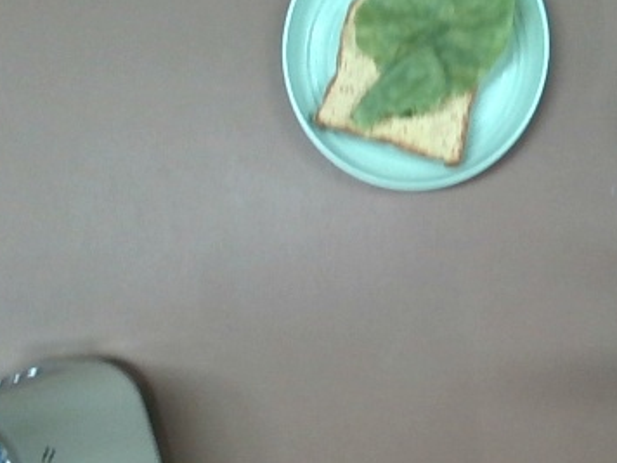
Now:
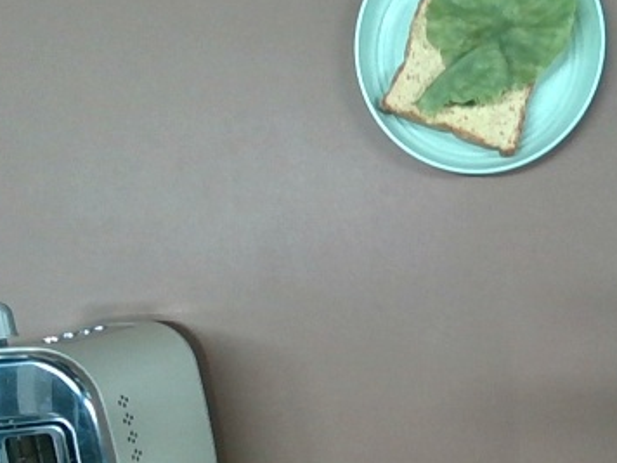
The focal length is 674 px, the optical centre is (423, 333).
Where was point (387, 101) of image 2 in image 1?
[320, 116]
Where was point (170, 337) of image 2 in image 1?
[110, 376]
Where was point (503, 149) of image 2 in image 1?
[447, 161]
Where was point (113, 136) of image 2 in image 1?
[41, 166]
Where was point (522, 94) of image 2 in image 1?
[464, 100]
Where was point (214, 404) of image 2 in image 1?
[164, 441]
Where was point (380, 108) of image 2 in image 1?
[314, 123]
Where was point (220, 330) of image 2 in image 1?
[166, 362]
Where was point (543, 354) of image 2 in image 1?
[504, 374]
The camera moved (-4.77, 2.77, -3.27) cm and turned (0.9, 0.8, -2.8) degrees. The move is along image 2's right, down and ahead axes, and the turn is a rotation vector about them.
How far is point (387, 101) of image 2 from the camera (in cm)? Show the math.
In image 1: (320, 116)
Lens distortion: small
Without the rotation = (320, 116) rotated by (-0.9, -0.8, 2.8) degrees = (321, 122)
Parallax in x = 321 − 387 = -66 px
Pixels from centre = 321 − 423 = -102 px
Depth = (focal length × move right − pixels from centre × move ahead) / parallax = (674 × (-4.77) − (-102) × (-3.27)) / (-66) = (-3214.98 − 333.54) / (-66) = -3548.52 / (-66) = 53.8 cm
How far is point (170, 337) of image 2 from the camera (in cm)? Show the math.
In image 1: (110, 376)
Lens distortion: small
Without the rotation = (110, 376) rotated by (-0.9, -0.8, 2.8) degrees = (96, 371)
Parallax in x = 96 − 170 = -74 px
Pixels from centre = 96 − 423 = -327 px
Depth = (focal length × move right − pixels from centre × move ahead) / parallax = (674 × (-4.77) − (-327) × (-3.27)) / (-74) = (-3214.98 − 1069.29) / (-74) = -4284.27 / (-74) = 57.9 cm
